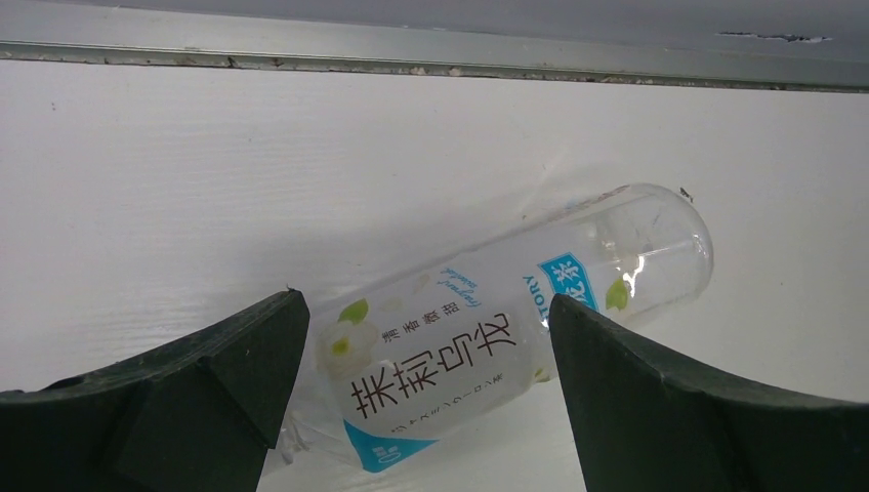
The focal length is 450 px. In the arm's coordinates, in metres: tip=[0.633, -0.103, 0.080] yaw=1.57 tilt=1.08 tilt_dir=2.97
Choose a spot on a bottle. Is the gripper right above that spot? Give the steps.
Bottle: at (429, 351)
Spot straight below the gripper: (422, 301)
Error right in the picture: about 0.002 m
Error up in the picture: about -0.017 m
Picture right, in the arm's axes = (cos(yaw), sin(yaw)) = (cos(1.57), sin(1.57)) = (0.001, 1.000)
Picture up, in the arm's axes = (-sin(yaw), cos(yaw)) = (-1.000, 0.001)
Move = error right * picture right + error up * picture up = 0.002 * (0.001, 1.000) + (-0.017) * (-1.000, 0.001) = (0.017, 0.002) m
New position = tip + move = (0.633, -0.103) + (0.017, 0.002) = (0.650, -0.101) m
Length of the move = sqrt(0.017^2 + 0.002^2) = 0.017 m
Lined up (within 0.02 m)? 0.017 < 0.02, so yes
